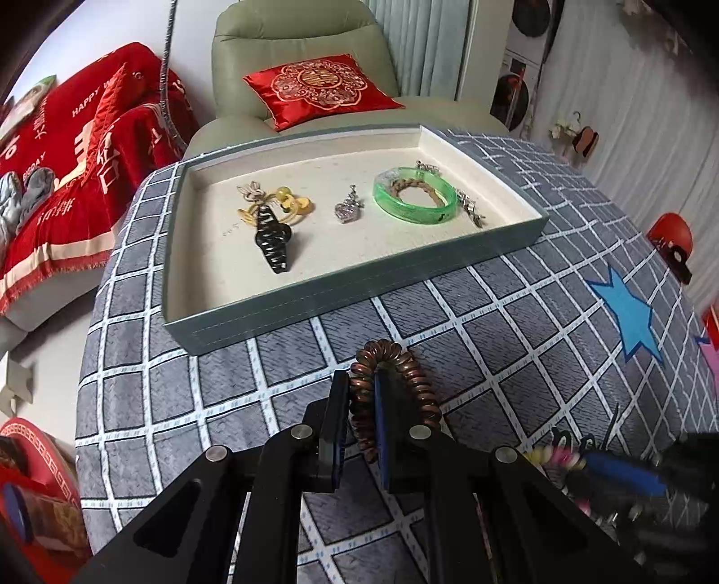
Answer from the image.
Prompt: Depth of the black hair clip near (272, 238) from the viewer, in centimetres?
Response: 16.8 centimetres

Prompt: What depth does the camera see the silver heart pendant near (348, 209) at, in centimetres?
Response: 20.8 centimetres

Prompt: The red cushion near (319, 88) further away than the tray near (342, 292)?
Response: Yes

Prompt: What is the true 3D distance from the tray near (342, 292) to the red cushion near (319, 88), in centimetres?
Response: 82.9 centimetres

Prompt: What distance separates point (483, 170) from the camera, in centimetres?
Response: 24.5 centimetres

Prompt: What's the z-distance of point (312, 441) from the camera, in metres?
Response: 0.078 metres

